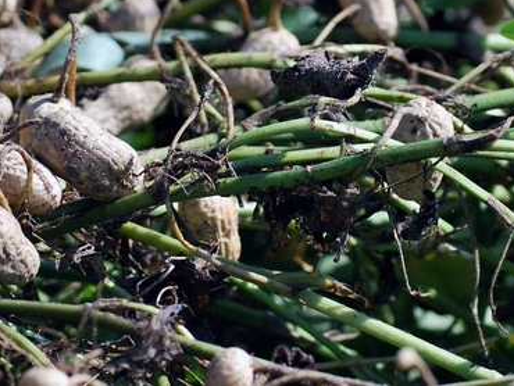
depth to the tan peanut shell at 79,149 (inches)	17.5
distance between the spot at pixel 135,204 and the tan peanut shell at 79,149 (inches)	0.8
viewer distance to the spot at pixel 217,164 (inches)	17.3
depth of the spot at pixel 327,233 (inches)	17.3
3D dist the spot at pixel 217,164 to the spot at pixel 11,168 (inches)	2.2
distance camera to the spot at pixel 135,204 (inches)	17.5
